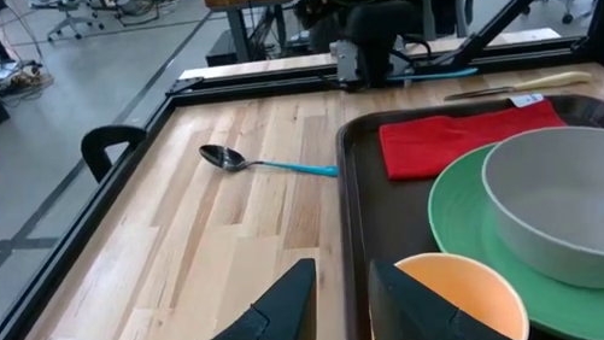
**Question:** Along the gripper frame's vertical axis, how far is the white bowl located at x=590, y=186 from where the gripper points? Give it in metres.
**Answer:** Down by 0.050 metres

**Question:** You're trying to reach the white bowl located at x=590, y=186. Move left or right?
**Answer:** Right

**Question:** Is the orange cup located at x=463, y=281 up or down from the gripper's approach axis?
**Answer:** Down

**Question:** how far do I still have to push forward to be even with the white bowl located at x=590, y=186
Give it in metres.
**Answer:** 0.271 metres

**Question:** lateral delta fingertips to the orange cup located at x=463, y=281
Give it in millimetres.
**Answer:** Right by 88 millimetres

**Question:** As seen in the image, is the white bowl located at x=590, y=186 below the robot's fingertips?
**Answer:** No

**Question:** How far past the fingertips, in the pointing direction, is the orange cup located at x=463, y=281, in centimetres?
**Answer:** 12.9 centimetres

